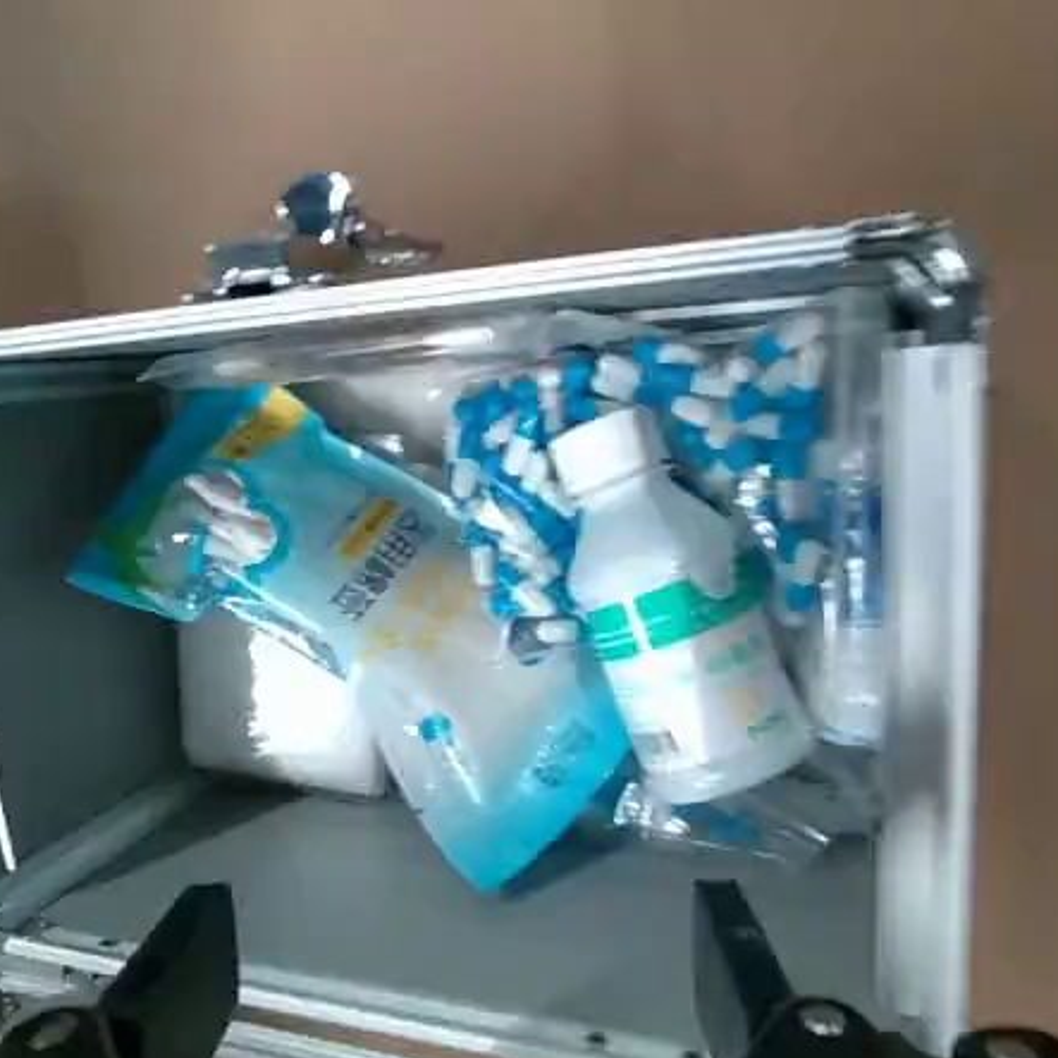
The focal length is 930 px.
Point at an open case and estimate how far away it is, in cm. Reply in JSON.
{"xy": [41, 643], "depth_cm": 26.7}
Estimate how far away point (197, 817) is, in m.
0.31
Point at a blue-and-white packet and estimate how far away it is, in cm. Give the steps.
Location: (383, 574)
Opposite edges: (149, 457), (596, 795)
Size in the image = √((596 - 149)² + (795 - 457)²) = 560 px
Real size ≈ 17.2 cm
Distance = focal length · real size / size in the image = 930 · 17.2 / 560 = 28.6 cm
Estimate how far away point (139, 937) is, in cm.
24.9
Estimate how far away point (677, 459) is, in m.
0.24
